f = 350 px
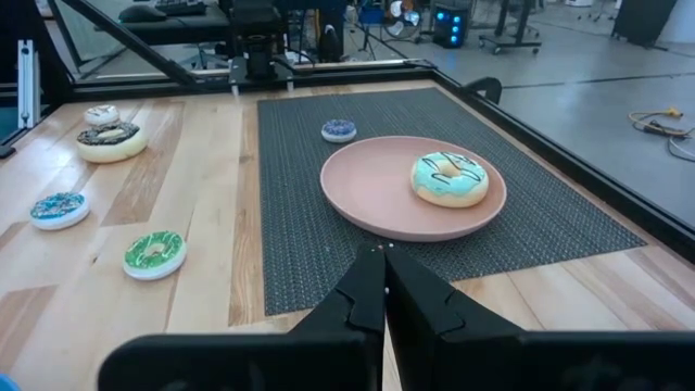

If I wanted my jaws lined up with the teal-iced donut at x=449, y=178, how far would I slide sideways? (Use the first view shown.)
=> 9.3 cm to the right.
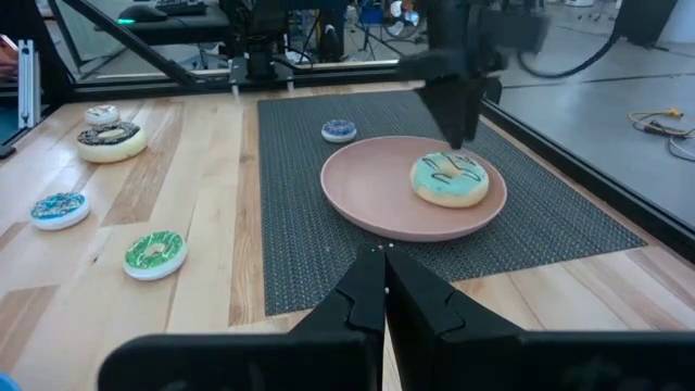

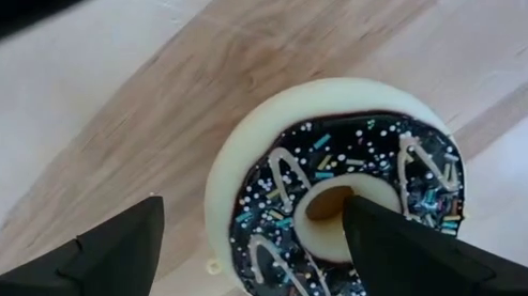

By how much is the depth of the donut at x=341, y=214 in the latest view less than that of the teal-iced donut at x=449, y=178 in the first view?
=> 25.4 cm.
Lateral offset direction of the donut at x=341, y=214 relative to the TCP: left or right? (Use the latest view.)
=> Right.
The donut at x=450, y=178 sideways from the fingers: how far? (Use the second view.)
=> 9.4 cm to the right.
